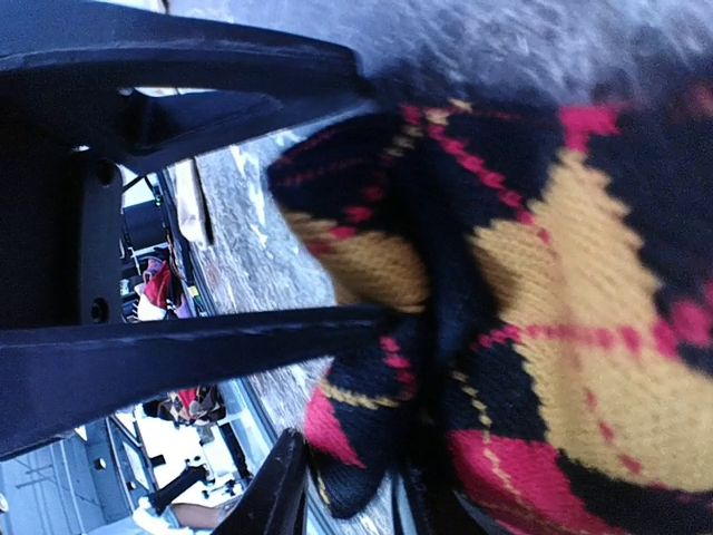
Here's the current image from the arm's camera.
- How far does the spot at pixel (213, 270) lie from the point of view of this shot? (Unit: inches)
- approx. 11.6 inches
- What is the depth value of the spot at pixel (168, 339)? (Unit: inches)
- approx. 1.7 inches
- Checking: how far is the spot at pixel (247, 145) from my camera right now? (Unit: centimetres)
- approx. 13.9 centimetres
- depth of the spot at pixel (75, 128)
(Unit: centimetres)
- approx. 6.8 centimetres
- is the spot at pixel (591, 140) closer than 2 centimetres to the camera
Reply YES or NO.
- NO
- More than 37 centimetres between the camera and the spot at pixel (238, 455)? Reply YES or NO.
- YES
